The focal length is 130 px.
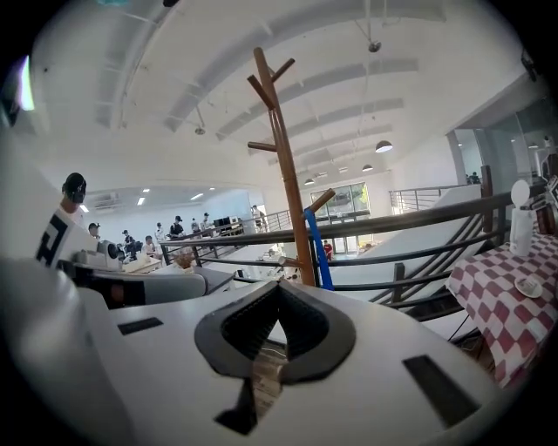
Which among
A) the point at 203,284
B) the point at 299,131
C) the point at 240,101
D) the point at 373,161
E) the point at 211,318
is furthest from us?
the point at 373,161

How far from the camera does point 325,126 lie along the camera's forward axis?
3672mm

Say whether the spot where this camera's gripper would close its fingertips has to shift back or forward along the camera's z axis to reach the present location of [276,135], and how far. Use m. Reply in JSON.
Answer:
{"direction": "forward", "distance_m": 0.166}

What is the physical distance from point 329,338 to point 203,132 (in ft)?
9.729

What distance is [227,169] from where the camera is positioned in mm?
4057

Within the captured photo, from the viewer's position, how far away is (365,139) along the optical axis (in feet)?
13.074

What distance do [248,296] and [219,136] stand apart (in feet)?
14.358

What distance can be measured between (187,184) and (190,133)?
1329 mm

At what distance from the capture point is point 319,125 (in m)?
3.552

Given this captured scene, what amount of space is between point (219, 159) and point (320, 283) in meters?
4.312

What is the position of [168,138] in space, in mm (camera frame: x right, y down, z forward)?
(-2720, -2011, 2349)

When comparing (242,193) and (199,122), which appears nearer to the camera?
(199,122)

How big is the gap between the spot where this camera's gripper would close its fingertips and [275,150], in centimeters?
28.0

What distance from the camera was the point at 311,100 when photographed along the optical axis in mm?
2634

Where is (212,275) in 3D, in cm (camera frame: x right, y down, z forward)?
(-55.3, 46.2, 96.9)

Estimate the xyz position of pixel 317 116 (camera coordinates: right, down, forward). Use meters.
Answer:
(1.162, -3.139, 3.304)

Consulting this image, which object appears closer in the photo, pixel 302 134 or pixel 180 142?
pixel 180 142

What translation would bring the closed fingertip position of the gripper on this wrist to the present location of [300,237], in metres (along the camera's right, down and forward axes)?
(0.054, -0.014, 0.184)

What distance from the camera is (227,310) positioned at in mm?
61

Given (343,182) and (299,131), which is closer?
(299,131)

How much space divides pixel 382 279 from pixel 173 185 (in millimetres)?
4863

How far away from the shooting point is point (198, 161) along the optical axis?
3.162m

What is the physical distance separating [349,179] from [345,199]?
969mm

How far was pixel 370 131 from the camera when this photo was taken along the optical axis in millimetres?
3465

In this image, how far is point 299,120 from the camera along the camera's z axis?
344.7cm

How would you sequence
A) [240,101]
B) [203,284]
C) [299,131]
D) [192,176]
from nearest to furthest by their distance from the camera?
1. [203,284]
2. [240,101]
3. [192,176]
4. [299,131]

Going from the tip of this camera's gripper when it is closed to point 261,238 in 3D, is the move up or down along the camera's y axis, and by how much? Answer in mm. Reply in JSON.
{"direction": "down", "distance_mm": 78}
